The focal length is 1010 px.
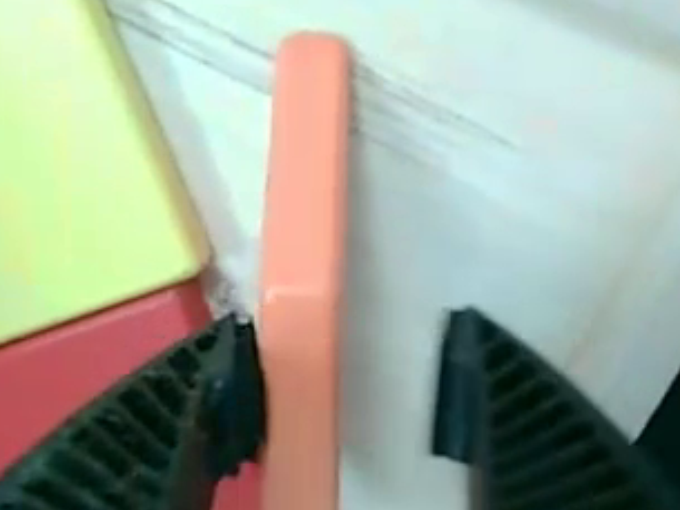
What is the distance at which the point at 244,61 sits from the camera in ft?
0.410

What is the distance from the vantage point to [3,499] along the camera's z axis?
0.314 feet

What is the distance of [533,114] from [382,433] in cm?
4.9

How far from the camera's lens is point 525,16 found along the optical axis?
0.398 feet

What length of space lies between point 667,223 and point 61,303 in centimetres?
8.0

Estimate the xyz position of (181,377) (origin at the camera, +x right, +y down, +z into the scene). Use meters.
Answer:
(-0.018, 0.014, 0.116)

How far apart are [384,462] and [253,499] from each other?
19 mm

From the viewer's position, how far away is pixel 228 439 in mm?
119

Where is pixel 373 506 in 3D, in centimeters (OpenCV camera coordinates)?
(0.5, 3.6, 14.7)

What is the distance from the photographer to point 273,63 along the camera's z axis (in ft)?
0.410

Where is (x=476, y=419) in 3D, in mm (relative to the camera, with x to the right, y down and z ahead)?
(14, 17, 108)

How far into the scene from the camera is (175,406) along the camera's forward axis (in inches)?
4.40

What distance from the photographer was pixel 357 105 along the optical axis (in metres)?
0.126

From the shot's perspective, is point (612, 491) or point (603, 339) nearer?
point (612, 491)

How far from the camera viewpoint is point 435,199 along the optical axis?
13.0 cm

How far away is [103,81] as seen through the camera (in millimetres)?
125

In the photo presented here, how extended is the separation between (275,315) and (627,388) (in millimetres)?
51

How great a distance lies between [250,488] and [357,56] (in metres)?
0.061

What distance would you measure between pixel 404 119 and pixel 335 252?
0.065 ft

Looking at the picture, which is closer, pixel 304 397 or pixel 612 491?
pixel 612 491
